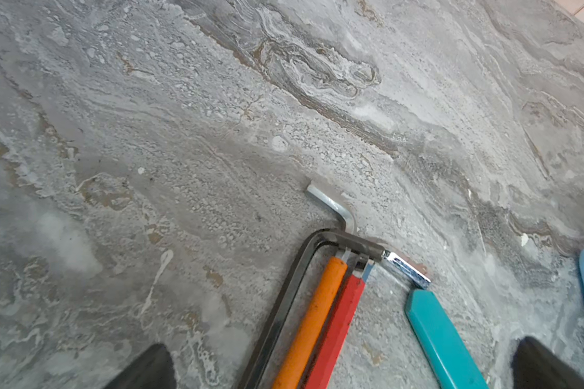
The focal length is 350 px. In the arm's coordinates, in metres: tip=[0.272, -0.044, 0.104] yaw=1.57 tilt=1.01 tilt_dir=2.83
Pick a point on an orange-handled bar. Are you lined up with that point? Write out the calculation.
Orange-handled bar: at (295, 363)
Where the gripper would land if it went straight down: (255, 358)
Offset right in the picture ~ 0.018 m
Offset up in the picture ~ -0.002 m
Picture right, in the arm's axes = (cos(yaw), sin(yaw)) = (cos(1.57), sin(1.57)) = (0.001, 1.000)
Picture up, in the arm's axes = (-sin(yaw), cos(yaw)) = (-1.000, 0.001)
Move = offset right * picture right + offset up * picture up = 0.018 * (0.001, 1.000) + (-0.002) * (-1.000, 0.001) = (0.002, 0.018) m
Goal = tip + move = (0.272, -0.044) + (0.002, 0.018) = (0.274, -0.026) m
Length of the move = sqrt(0.002**2 + 0.018**2) = 0.018 m
Lined up (within 0.02 m)? 0.018 < 0.02, so yes
